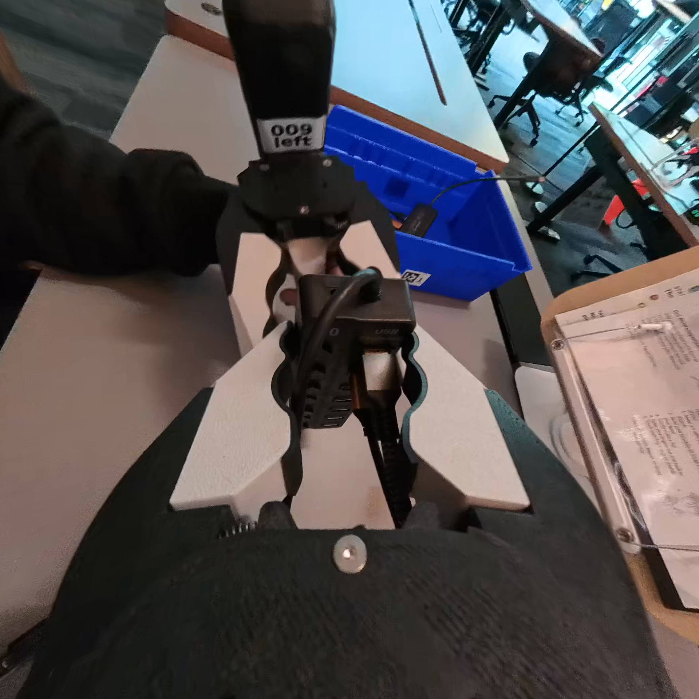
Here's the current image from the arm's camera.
(1) I want to know how far the blue bin located at (473, 264) is from the silver USB plug located at (378, 370). In cm, please. Roughly is fine.
Solution: 33
(2) How far back from the lens is the paper sheet located at (643, 416) in cm? Roughly is fine.
Solution: 29
(3) Would you say the blue bin located at (473, 264) is behind the silver USB plug located at (378, 370), depth-wise, from the camera's view? Return a boolean.
Solution: true
(4) distance from camera to pixel (151, 196) in cm? Roughly is fine.
Solution: 24
(5) Kindly provide the distance between pixel (11, 319) and the paper sheet located at (643, 416). In cm, please. Roughly is fine.
Solution: 60
(6) how far away is pixel (552, 277) from the camera in this shot
In cm, please. Roughly is fine.
Solution: 208
(7) Measure how far pixel (552, 277) and pixel (151, 196) are from each other. In cm, please. Roughly is fine.
Solution: 247
